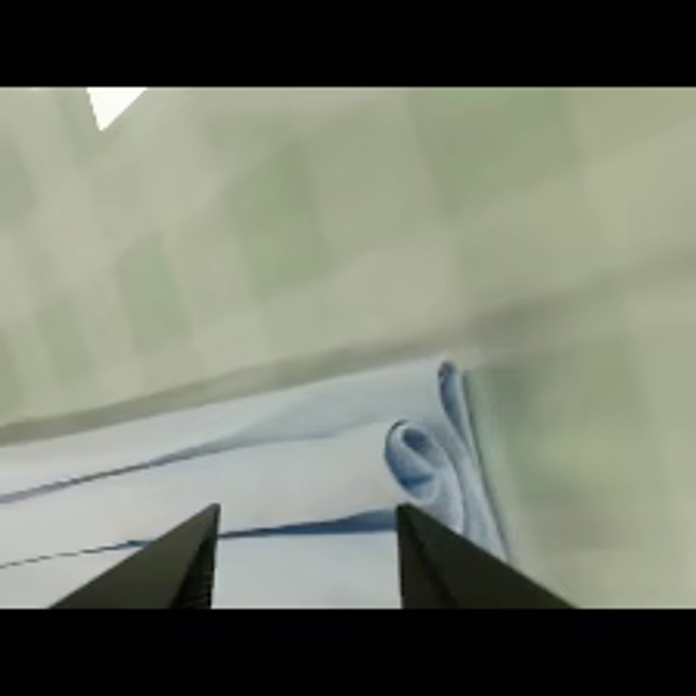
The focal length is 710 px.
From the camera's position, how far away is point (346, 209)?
214mm

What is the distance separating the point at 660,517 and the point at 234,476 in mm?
155

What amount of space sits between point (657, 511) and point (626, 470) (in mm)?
12

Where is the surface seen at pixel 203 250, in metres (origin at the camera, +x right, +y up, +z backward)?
(-0.036, 0.050, -0.263)

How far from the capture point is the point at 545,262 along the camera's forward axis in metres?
0.177

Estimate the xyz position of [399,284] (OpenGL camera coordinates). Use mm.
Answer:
(28, 30, -209)

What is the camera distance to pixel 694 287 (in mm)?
156

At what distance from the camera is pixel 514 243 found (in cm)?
18.2

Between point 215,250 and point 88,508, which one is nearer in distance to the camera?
point 215,250

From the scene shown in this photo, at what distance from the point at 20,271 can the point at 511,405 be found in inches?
10.57

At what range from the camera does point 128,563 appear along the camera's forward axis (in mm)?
150

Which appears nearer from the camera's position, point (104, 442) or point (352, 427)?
point (352, 427)

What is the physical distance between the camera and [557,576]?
7.88 inches

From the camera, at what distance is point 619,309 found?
16.8 centimetres

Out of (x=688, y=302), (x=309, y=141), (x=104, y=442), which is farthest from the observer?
(x=104, y=442)

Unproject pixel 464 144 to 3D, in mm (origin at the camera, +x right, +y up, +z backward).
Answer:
(42, 62, -182)

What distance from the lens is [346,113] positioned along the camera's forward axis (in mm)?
205

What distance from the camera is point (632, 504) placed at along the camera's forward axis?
18.0 centimetres

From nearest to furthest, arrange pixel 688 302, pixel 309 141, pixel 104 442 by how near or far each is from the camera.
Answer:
pixel 688 302 → pixel 309 141 → pixel 104 442

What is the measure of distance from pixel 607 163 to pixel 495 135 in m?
0.029

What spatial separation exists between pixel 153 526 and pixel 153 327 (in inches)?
3.75

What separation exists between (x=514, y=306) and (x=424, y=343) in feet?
0.102
